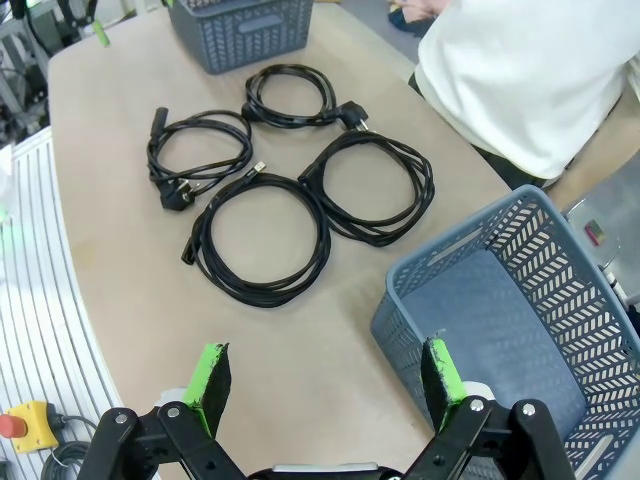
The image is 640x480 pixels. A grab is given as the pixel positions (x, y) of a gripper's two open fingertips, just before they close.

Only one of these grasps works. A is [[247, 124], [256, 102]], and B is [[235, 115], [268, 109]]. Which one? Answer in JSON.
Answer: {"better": "B", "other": "off_balance"}

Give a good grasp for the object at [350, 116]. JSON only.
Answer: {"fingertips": [[232, 96], [273, 101]]}

